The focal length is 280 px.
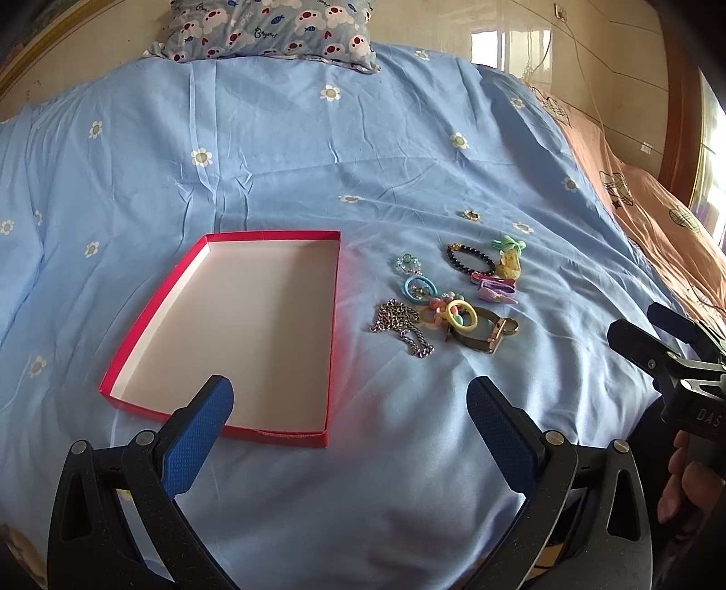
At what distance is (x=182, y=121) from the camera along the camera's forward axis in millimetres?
427

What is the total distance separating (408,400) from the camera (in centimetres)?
20.3

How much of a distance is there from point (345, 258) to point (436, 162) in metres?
0.38

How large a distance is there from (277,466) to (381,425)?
8.2 cm

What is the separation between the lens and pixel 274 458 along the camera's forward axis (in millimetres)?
173

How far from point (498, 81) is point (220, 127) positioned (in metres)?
0.82

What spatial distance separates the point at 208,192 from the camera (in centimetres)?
48.7

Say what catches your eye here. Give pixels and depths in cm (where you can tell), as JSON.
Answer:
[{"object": "silver chain", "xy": [402, 323]}, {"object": "shallow red box", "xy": [334, 272], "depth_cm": 34.5}, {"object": "black bead bracelet", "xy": [470, 261]}, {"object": "yellow ring", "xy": [461, 314]}]

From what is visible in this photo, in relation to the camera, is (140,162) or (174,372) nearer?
(174,372)

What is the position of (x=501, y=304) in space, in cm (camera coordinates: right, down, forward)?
(17.6, 0.7, 29.1)

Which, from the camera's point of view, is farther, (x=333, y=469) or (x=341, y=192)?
(x=341, y=192)

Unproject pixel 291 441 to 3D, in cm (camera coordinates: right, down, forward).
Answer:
(-4.1, 10.0, 17.5)

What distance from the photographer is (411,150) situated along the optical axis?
0.56 metres

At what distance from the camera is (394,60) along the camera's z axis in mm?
523

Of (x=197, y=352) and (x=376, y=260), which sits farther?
(x=376, y=260)

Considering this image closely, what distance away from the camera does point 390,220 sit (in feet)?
1.45

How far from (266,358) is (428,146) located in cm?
58.3

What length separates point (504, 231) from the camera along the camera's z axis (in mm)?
425
